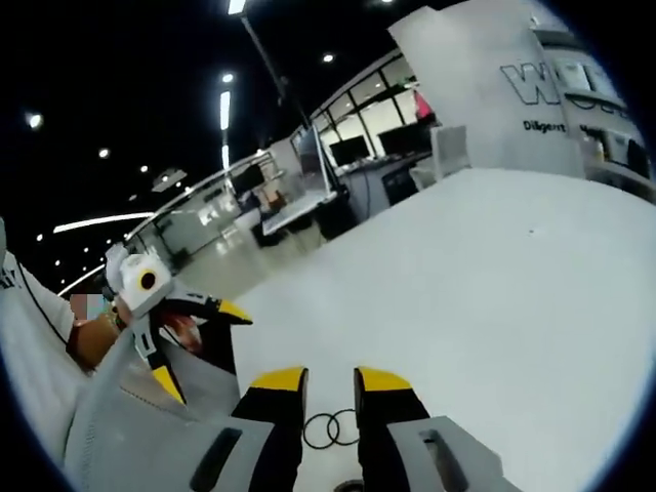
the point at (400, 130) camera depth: 2.76 meters
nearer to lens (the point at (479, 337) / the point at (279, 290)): the point at (479, 337)
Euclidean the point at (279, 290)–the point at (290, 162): 4.86 meters
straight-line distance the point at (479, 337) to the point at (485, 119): 2.31 meters
